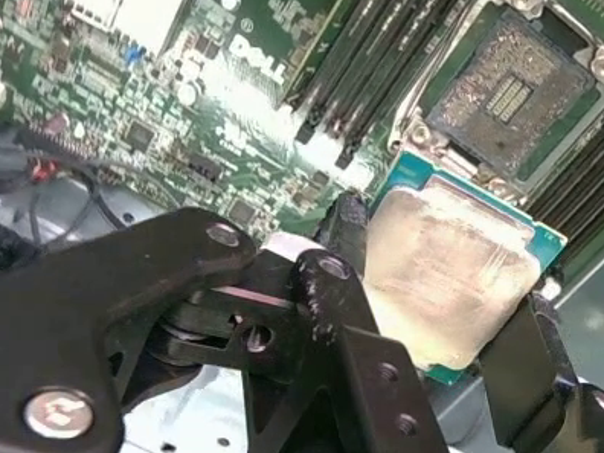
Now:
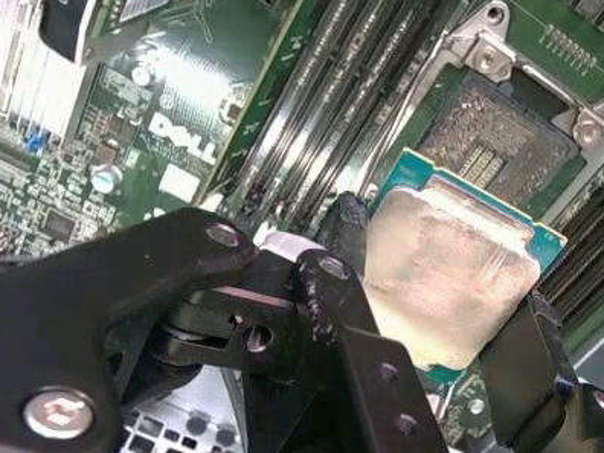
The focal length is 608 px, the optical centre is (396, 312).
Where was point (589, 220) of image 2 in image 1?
[599, 147]
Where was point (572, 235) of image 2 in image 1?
[584, 161]
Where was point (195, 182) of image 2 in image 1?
[265, 99]
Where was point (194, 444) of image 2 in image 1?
hidden
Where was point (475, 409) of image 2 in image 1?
hidden
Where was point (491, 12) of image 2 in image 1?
out of view
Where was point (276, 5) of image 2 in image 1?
out of view
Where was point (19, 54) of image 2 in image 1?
out of view
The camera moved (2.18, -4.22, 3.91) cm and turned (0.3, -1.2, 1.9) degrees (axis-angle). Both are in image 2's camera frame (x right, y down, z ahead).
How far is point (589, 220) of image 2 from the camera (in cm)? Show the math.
In image 1: (599, 147)
Lens distortion: small
With the camera's turn undone = (599, 147) rotated by (-0.3, 1.2, -1.9) degrees = (607, 142)
Parallax in y = 142 − 220 = -78 px
Pixels from centre = 142 − 312 = -170 px
Depth = (focal length × move down − pixels from centre × move ahead) / parallax = (608 × (-4.22) − (-170) × 3.91) / (-78) = (-2565.76 − (-664.7)) / (-78) = -1901.06 / (-78) = 24.4 cm
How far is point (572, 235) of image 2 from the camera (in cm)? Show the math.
In image 1: (584, 161)
Lens distortion: small
With the camera's turn undone = (584, 161) rotated by (-0.3, 1.2, -1.9) degrees = (593, 157)
Parallax in y = 157 − 235 = -78 px
Pixels from centre = 157 − 312 = -155 px
Depth = (focal length × move down − pixels from centre × move ahead) / parallax = (608 × (-4.22) − (-155) × 3.91) / (-78) = (-2565.76 − (-606.05)) / (-78) = -1959.71 / (-78) = 25.1 cm
